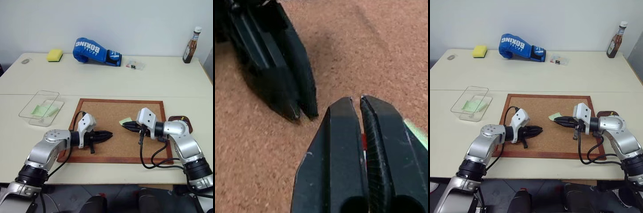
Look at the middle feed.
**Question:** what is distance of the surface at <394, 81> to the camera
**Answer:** 0.214 m

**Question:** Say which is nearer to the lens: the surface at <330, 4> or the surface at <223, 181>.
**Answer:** the surface at <223, 181>

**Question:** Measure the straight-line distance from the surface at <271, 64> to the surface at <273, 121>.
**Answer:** 0.034 m

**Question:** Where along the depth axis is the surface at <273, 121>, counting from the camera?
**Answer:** 0.174 m

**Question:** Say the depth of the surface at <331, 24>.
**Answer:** 0.250 m

